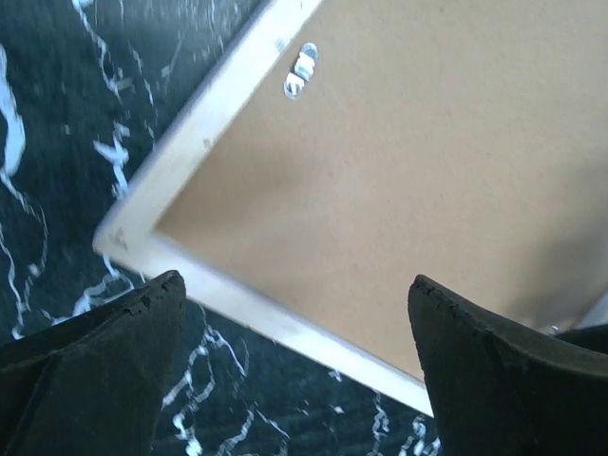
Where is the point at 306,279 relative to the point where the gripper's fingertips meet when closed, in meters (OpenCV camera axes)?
(0.004, 0.010, 0.081)

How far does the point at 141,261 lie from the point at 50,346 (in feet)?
0.39

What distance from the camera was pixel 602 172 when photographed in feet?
0.88

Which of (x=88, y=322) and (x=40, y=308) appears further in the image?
(x=40, y=308)

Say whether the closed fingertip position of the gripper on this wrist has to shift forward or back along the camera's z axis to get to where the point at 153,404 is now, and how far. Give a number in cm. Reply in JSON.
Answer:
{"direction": "back", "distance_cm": 3.4}

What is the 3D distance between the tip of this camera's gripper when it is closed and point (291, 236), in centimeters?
6.9

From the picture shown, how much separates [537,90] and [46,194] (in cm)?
25.4

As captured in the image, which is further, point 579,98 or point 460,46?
point 579,98

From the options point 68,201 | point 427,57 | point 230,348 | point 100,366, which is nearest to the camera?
point 100,366

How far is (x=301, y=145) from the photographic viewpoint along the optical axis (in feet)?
0.66

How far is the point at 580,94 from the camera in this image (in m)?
0.24

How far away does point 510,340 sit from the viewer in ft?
0.28

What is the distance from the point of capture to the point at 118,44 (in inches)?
6.30

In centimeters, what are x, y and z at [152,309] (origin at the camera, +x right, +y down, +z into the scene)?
(-4.2, 2.3, 11.4)

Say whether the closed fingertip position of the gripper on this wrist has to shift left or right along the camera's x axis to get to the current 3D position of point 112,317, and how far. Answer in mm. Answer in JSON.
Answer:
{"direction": "left", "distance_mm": 43}

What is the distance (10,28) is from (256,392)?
216 millimetres

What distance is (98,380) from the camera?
84 millimetres

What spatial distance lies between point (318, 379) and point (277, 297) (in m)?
0.07

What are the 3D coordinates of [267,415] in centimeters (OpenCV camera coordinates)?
(-2.3, 12.0, 26.0)

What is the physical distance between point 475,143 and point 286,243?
0.395 ft

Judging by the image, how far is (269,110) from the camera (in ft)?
0.62

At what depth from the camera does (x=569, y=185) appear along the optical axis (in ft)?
0.86

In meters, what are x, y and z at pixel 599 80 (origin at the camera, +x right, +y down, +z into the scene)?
(0.173, -0.086, 0.238)

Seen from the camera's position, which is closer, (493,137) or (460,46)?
(460,46)

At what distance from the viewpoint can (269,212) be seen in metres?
0.21

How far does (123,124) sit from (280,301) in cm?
12.0

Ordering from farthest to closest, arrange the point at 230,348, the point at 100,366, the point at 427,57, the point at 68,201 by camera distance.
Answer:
1. the point at 230,348
2. the point at 427,57
3. the point at 68,201
4. the point at 100,366
